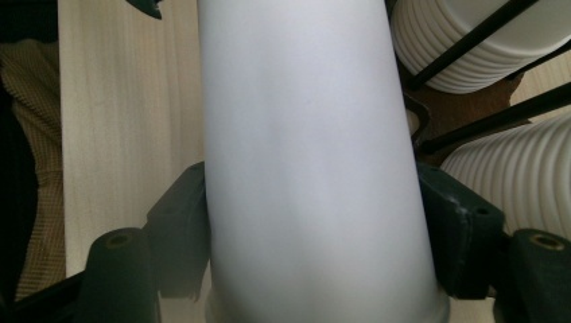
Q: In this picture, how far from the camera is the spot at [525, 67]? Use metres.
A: 0.167 m
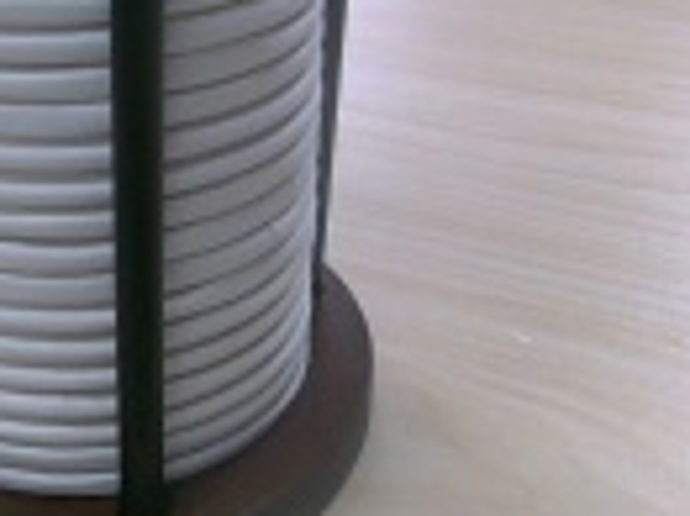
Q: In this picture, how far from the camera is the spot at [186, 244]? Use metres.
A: 0.156 m
